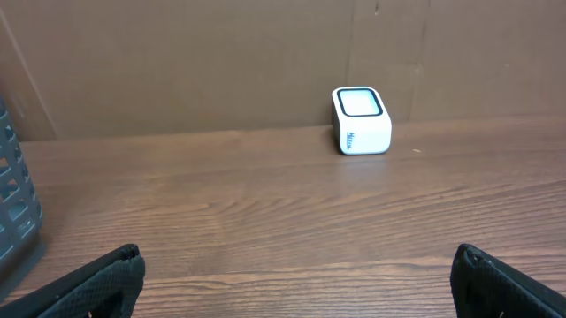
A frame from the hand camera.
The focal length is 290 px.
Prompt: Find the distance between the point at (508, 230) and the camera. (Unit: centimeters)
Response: 34 cm

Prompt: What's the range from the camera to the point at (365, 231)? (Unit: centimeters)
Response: 35 cm

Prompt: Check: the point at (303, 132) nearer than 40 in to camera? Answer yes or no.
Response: yes

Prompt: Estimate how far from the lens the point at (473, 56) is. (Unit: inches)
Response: 23 in

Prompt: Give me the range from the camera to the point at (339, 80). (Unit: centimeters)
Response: 60 cm

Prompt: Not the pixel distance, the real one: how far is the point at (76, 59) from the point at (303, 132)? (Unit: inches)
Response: 19 in

